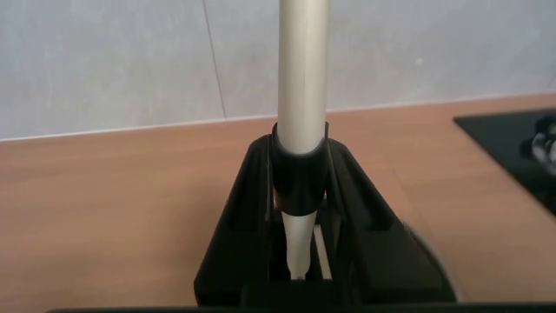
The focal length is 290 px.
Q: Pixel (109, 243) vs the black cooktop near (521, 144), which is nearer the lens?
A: pixel (109, 243)
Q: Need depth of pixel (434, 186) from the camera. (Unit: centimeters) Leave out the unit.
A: 48.0
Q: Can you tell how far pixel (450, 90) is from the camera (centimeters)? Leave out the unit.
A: 66.3
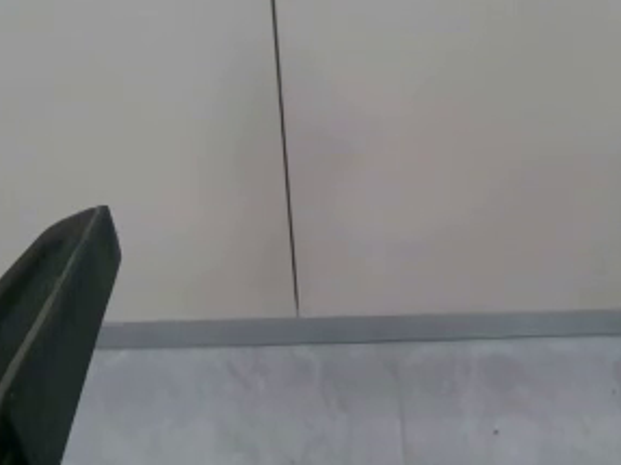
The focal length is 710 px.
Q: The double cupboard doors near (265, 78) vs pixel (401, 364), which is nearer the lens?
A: double cupboard doors near (265, 78)
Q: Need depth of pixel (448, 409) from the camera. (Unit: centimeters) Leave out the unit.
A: 87.9
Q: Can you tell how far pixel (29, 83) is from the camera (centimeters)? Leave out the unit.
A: 63.7
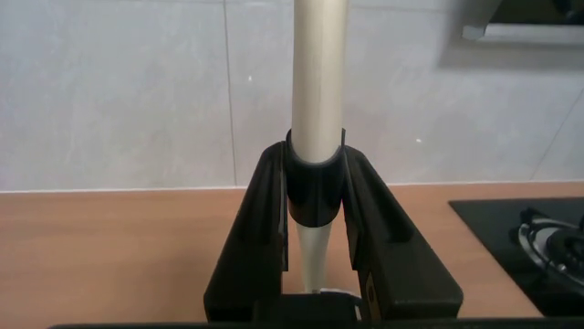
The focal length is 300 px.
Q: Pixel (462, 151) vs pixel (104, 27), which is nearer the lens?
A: pixel (104, 27)
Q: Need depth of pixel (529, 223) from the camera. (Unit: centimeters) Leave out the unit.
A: 64.7
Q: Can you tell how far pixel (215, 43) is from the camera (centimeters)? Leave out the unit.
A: 53.4
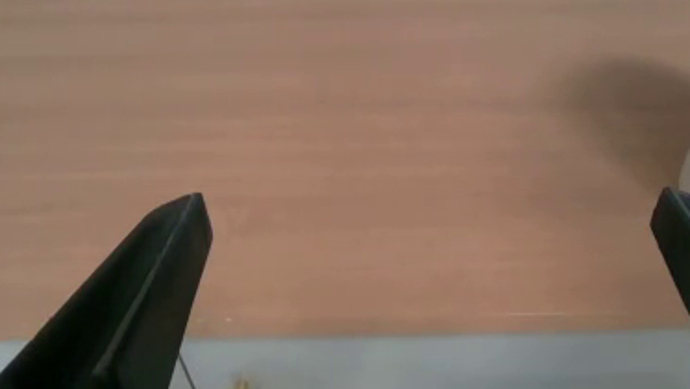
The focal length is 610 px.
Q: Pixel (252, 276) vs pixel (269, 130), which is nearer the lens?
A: pixel (252, 276)
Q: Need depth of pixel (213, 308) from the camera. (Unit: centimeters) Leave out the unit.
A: 38.2
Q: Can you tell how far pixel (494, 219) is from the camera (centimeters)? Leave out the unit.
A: 42.4
